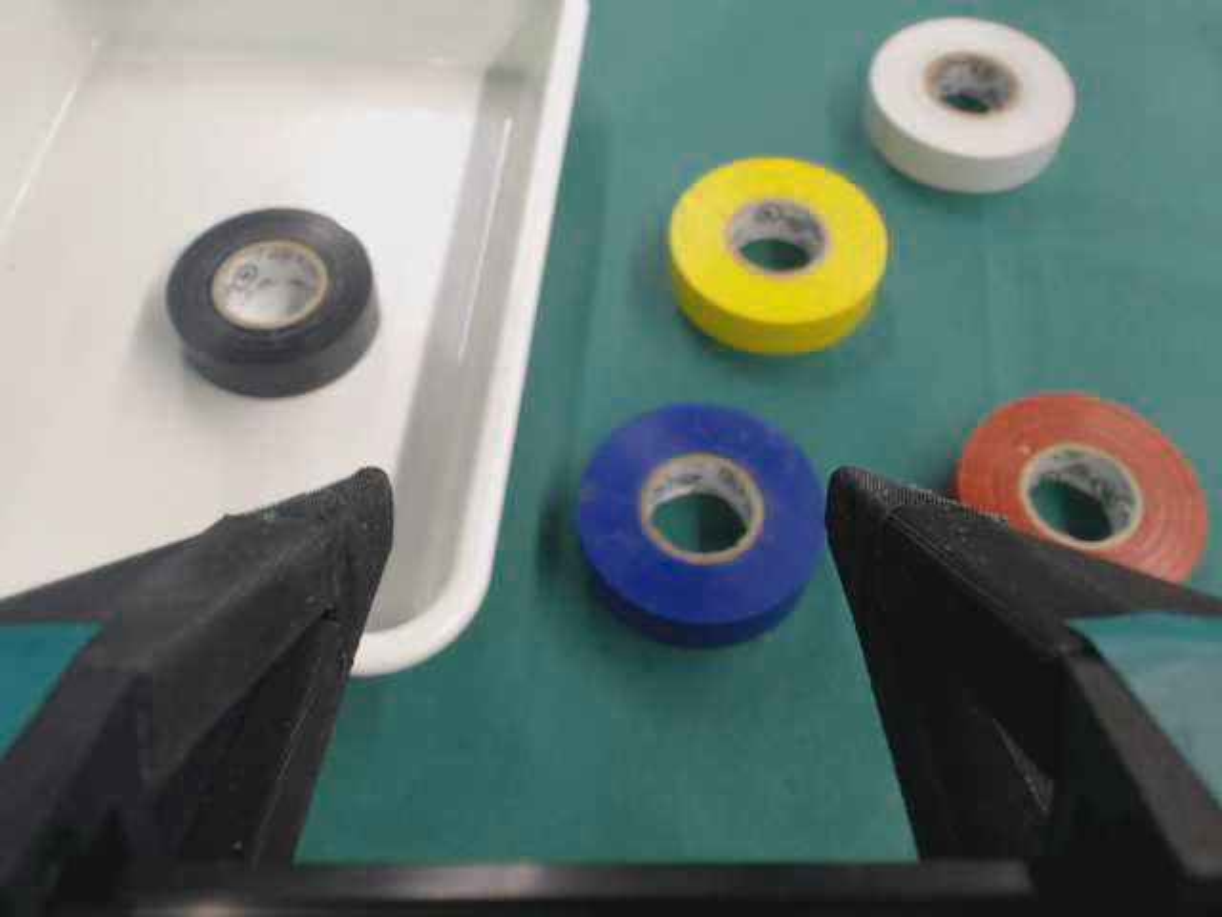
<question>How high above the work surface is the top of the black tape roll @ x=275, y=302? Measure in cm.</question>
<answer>2.5 centimeters</answer>
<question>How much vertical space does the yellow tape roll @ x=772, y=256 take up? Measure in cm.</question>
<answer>1.9 centimeters</answer>
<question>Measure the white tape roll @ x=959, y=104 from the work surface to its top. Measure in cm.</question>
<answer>1.9 centimeters</answer>
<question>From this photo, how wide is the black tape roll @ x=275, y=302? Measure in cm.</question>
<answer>6.5 centimeters</answer>
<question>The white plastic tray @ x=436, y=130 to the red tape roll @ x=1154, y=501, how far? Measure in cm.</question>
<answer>28.5 centimeters</answer>
